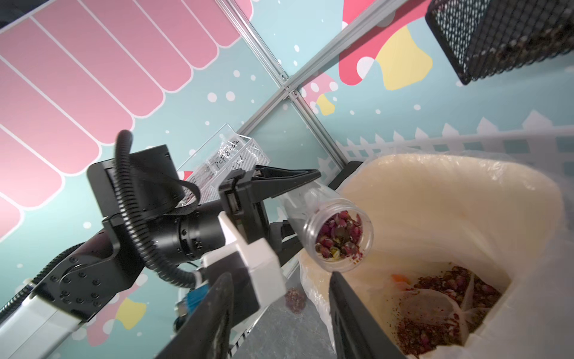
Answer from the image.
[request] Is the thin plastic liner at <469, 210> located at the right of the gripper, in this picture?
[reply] yes
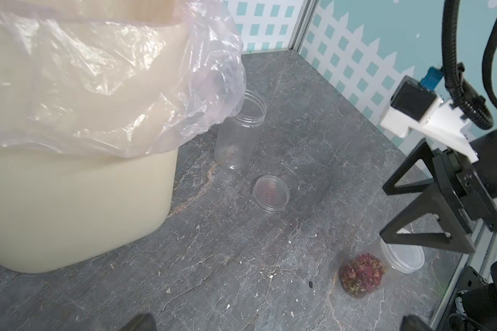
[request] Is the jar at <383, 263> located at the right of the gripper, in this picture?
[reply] yes
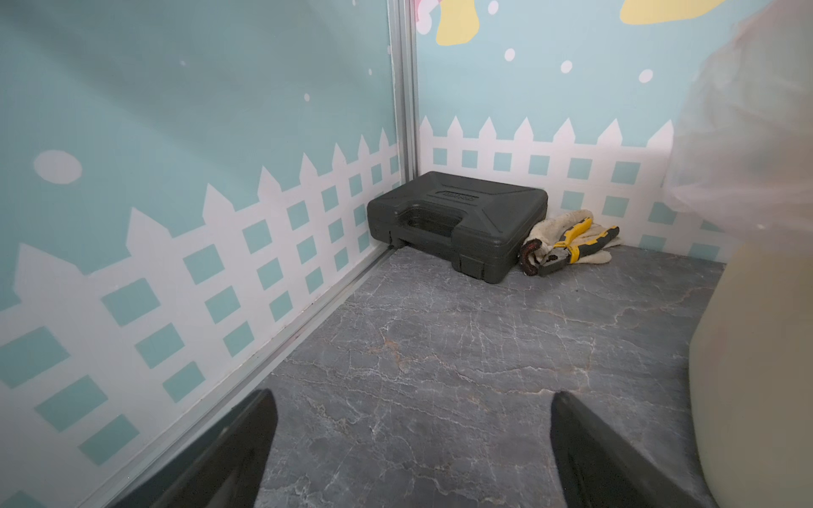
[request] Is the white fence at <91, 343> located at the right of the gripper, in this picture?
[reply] no
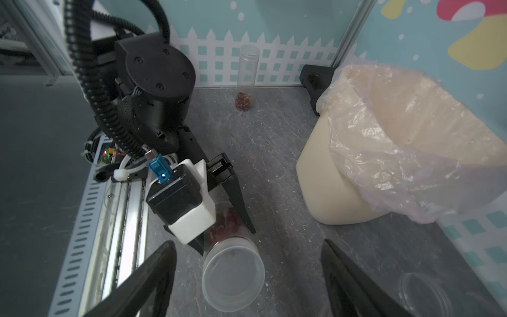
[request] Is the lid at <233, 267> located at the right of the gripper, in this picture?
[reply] no
